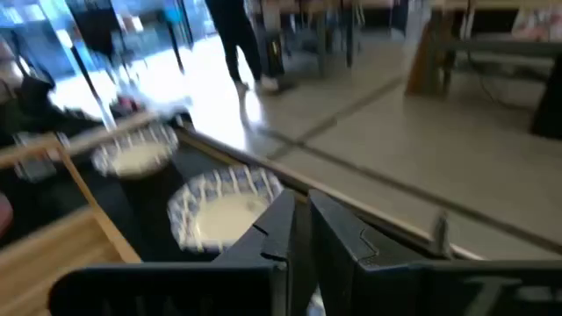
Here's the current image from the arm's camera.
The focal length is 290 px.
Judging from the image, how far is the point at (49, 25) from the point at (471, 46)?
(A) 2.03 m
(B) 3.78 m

B

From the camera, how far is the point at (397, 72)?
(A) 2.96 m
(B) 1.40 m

A

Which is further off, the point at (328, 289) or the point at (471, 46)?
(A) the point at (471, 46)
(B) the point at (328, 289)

A

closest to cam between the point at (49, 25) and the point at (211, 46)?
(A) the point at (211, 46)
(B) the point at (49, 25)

B

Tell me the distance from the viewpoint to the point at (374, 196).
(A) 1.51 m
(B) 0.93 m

A

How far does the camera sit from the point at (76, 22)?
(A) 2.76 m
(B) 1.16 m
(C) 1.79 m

A

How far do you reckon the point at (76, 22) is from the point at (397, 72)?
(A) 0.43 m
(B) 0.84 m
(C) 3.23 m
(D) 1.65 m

C

